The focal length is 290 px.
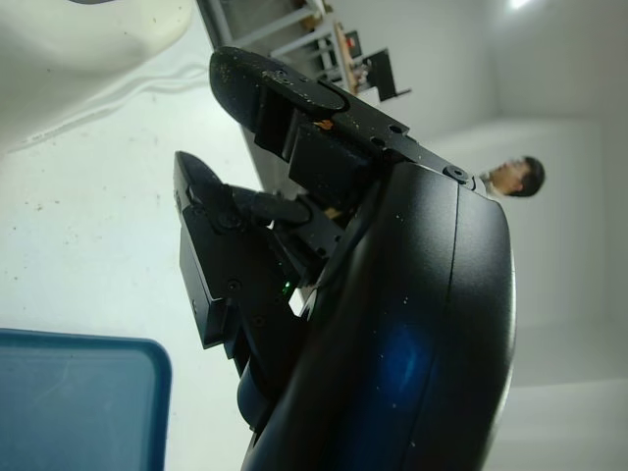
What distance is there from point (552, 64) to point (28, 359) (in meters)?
3.645

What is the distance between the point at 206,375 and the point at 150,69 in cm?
33.7

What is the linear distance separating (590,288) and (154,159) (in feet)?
13.688

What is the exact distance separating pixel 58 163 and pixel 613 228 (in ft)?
13.016

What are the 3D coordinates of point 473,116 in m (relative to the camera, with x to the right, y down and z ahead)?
(1.707, -1.150, 2.954)

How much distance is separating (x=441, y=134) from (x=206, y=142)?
10.675 feet

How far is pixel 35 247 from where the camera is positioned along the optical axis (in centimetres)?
19.4

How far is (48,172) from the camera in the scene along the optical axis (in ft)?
0.691

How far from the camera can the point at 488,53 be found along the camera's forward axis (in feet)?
8.870

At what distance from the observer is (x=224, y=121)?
0.446 m

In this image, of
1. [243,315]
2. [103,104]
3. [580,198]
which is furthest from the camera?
[580,198]

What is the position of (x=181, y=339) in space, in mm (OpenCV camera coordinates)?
(-121, 107, 290)

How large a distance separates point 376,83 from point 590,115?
198.5 cm

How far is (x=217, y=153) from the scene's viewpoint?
417mm

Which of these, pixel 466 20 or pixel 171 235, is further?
pixel 466 20

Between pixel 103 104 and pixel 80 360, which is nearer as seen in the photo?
pixel 80 360

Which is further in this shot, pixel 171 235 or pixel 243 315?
pixel 171 235

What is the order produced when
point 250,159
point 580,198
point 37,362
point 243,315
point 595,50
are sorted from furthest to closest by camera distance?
point 580,198, point 595,50, point 250,159, point 37,362, point 243,315

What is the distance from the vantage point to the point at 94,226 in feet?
0.772

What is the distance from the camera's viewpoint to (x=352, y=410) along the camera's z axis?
50 mm

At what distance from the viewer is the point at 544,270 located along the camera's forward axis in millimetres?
3173

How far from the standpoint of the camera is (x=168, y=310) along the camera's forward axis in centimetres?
28.5

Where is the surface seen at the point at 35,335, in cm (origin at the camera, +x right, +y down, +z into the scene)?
(-16.6, 6.5, 17.9)
